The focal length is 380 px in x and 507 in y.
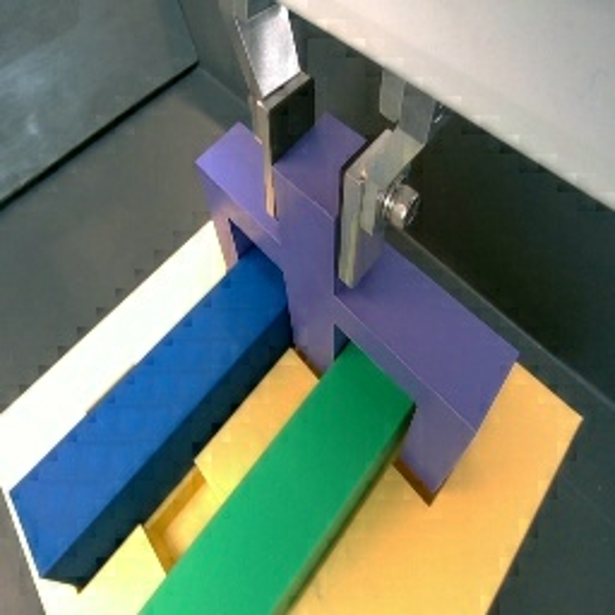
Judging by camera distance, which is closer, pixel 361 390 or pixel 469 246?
pixel 361 390

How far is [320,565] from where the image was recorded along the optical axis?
168mm

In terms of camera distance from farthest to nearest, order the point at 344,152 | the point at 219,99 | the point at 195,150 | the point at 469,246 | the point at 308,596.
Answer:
the point at 219,99 → the point at 195,150 → the point at 469,246 → the point at 308,596 → the point at 344,152

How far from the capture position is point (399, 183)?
0.113 meters

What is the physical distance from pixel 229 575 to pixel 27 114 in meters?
0.411

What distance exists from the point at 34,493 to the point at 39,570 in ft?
0.083

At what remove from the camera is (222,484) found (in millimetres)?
187

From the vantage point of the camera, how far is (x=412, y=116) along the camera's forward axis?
0.338 ft

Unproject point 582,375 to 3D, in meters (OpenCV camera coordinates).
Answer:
(0.189, 0.035, 0.249)

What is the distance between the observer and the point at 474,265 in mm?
281

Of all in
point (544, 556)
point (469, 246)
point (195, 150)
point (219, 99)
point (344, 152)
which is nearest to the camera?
point (344, 152)

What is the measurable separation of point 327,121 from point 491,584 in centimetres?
16.1

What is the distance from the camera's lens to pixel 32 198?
376mm

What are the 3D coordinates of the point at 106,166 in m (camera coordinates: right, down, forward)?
(-0.201, -0.109, 0.386)

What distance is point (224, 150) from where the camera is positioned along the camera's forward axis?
192 millimetres

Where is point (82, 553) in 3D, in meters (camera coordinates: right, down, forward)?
(-0.096, 0.081, 0.163)

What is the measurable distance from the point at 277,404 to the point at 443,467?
8.6 centimetres

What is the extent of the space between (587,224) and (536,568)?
5.93 inches

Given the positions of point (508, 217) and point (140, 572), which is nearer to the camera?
point (140, 572)

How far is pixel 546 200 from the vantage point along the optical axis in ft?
0.756

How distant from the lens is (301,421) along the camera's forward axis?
170mm

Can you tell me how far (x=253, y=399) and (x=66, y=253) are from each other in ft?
0.795

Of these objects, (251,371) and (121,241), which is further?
(121,241)
